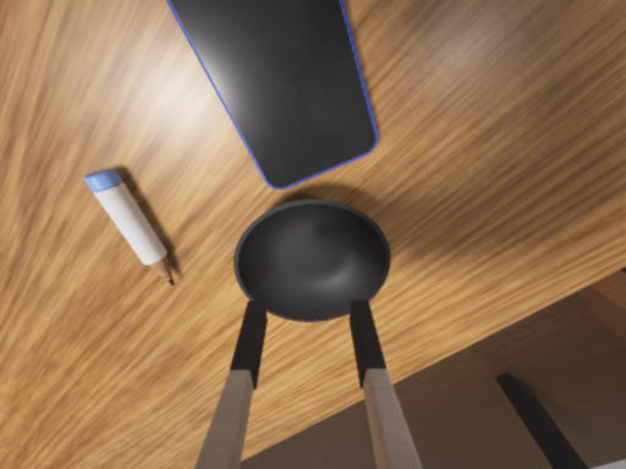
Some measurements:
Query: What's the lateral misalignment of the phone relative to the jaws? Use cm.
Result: 1.1 centimetres to the left
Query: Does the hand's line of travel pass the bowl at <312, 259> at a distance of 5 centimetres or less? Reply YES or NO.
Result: YES
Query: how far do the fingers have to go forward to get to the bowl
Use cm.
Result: Approximately 7.4 centimetres
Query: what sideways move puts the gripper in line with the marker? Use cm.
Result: 11.3 centimetres to the left
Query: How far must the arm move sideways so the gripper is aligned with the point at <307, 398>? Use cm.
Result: 0.4 centimetres to the left
